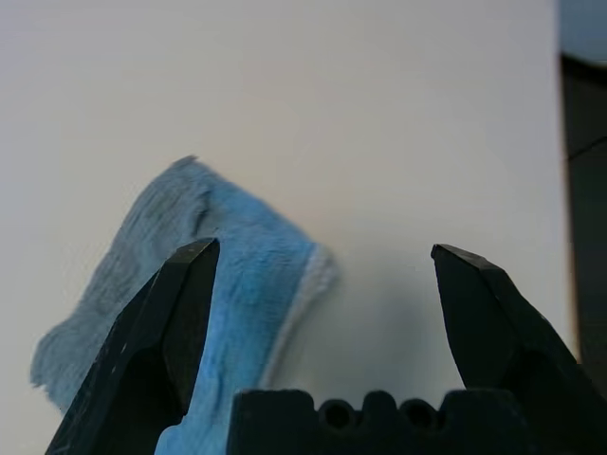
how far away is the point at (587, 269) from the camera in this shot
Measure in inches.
Estimated at 10 in.
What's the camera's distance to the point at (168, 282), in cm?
9 cm from the camera.
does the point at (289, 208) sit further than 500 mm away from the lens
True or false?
False
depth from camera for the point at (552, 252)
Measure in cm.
I'd say 24 cm.
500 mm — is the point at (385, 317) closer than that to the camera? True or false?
True
